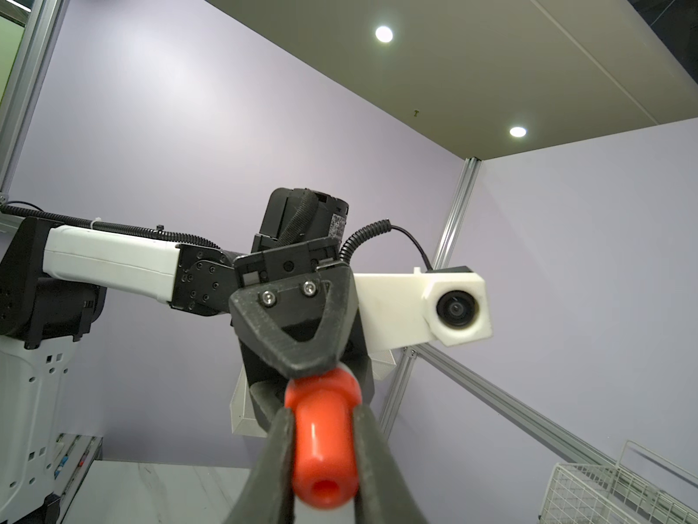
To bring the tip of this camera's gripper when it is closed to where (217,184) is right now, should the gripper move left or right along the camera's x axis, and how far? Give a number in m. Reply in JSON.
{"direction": "left", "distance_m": 0.296}

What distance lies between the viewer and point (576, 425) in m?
0.553

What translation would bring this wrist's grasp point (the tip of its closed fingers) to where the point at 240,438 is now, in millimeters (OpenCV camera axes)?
(-278, 378, 651)

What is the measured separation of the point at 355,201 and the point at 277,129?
0.851 ft

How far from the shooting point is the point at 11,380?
0.299 metres

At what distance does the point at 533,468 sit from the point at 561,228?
1.448 ft

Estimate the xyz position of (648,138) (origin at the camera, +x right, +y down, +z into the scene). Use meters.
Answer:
(0.531, -0.207, 0.576)

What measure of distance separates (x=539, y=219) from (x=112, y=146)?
3.063 feet

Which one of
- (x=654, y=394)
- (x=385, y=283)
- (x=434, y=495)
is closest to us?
(x=385, y=283)

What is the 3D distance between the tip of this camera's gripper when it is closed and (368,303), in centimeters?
9.2

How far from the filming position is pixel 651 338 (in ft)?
1.657

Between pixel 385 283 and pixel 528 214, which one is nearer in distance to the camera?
pixel 385 283

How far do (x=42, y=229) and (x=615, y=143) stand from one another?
92.9 cm

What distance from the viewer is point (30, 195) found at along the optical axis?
1.658 ft

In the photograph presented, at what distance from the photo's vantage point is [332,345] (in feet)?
0.319

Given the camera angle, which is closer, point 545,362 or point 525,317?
point 545,362

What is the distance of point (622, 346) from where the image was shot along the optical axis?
531mm

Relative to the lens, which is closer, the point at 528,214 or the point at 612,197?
the point at 612,197

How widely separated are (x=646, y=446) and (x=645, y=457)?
0.046 feet

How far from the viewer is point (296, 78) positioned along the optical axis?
685 mm

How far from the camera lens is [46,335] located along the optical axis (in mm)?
310

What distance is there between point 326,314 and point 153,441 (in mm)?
805

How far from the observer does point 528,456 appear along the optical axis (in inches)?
23.72

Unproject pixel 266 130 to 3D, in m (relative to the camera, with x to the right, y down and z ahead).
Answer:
(-0.199, -0.291, 0.672)

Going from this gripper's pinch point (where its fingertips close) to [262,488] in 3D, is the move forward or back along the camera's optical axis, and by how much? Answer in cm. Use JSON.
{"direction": "back", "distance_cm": 3.3}

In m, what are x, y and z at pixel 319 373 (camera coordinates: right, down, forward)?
(-0.010, 0.032, 0.090)

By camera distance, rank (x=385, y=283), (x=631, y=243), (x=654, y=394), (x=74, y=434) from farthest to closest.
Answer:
(x=74, y=434), (x=631, y=243), (x=654, y=394), (x=385, y=283)
